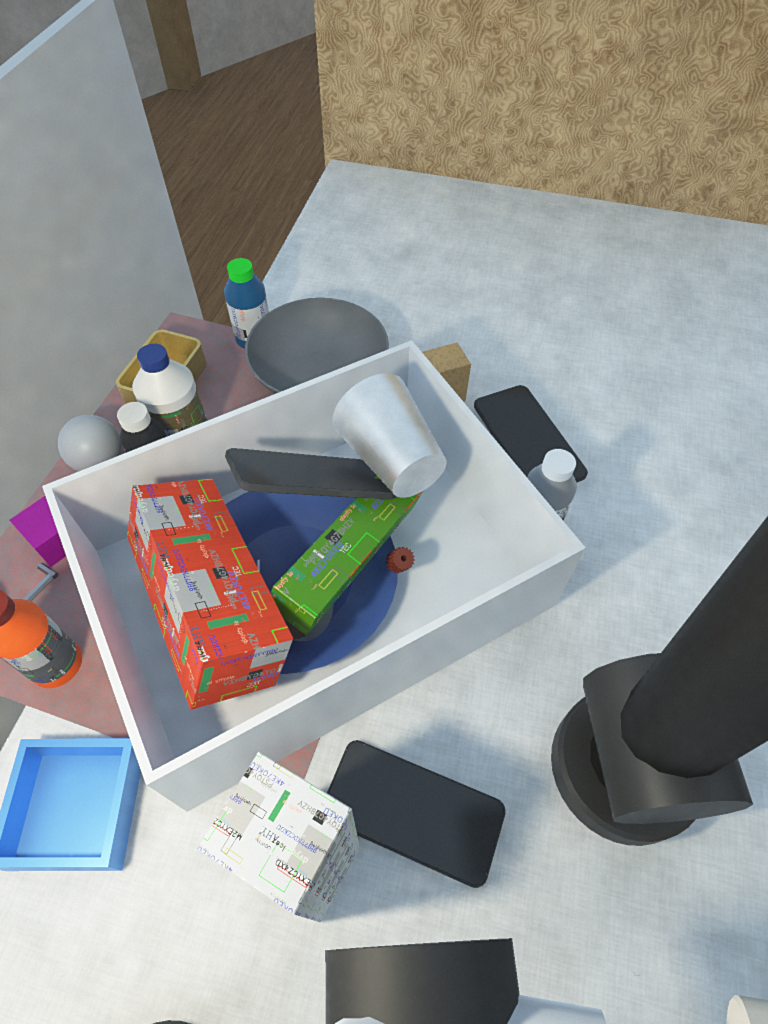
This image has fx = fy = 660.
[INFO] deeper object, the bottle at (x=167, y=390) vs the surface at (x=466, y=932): bottle at (x=167, y=390)
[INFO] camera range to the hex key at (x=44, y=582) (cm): 68.7
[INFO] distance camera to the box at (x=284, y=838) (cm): 38.8
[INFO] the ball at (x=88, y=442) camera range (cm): 72.2
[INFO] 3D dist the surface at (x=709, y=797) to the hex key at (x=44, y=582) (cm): 63.3
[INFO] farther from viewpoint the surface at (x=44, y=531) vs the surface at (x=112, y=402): surface at (x=112, y=402)
